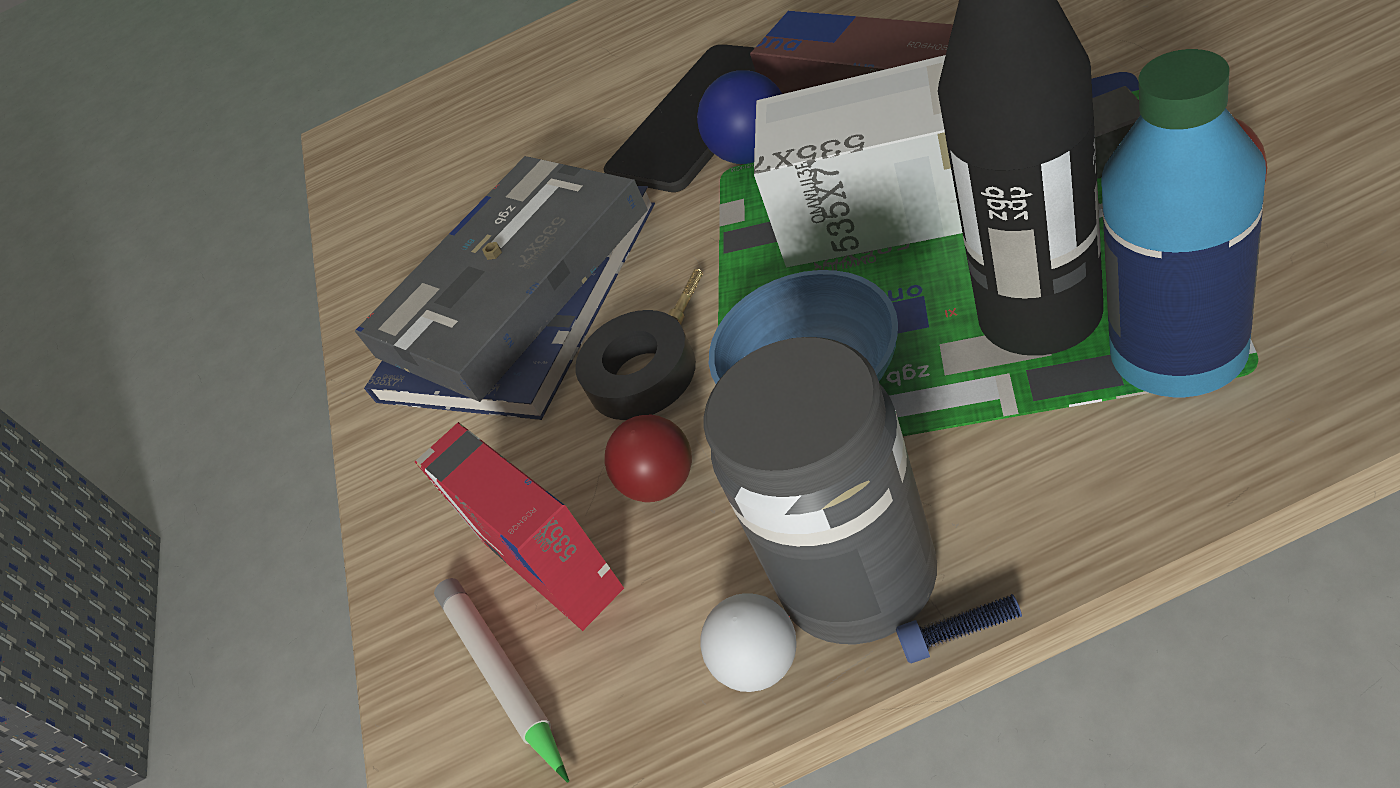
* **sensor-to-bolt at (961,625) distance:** 16.9 inches.
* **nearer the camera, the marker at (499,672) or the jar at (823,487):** The jar.
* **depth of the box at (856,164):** 21.9 inches.
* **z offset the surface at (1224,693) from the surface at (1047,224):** 30.2 inches.
